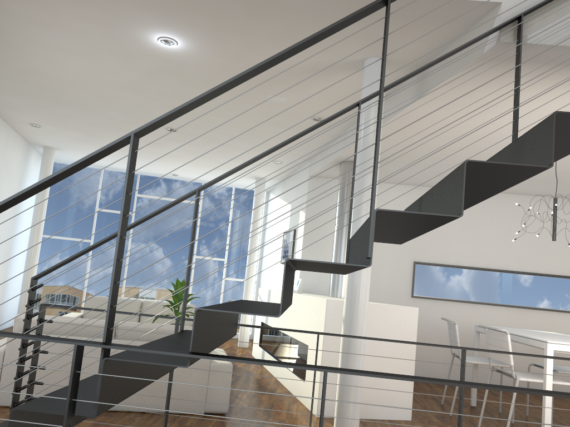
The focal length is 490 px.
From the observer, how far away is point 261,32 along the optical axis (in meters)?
2.96

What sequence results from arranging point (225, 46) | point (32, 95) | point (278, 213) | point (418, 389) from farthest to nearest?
1. point (278, 213)
2. point (418, 389)
3. point (32, 95)
4. point (225, 46)

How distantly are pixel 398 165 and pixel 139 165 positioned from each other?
3.91 meters

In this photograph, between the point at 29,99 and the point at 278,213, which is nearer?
the point at 29,99

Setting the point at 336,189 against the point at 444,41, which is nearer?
the point at 444,41

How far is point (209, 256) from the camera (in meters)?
7.88

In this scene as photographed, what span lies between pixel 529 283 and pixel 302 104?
3463 millimetres

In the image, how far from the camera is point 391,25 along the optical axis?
274 cm

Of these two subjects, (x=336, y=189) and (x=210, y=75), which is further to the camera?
(x=336, y=189)

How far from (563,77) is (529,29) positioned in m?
0.48

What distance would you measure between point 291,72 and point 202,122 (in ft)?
5.19

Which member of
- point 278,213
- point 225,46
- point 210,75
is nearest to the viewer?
point 225,46

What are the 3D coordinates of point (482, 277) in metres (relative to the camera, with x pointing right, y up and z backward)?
(2.26, -0.58, -5.64)

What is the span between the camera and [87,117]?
4998mm

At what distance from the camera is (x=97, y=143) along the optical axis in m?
6.05

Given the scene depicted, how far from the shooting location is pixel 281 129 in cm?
478

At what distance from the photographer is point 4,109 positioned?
5.01m

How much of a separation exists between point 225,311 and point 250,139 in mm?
3987

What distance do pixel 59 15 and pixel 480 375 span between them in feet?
17.0

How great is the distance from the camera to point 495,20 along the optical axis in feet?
8.10

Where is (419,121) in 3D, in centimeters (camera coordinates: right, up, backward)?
(98, 77, -361)

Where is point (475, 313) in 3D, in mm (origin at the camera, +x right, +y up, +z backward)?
(2128, -977, -5507)

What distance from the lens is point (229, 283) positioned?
791 cm
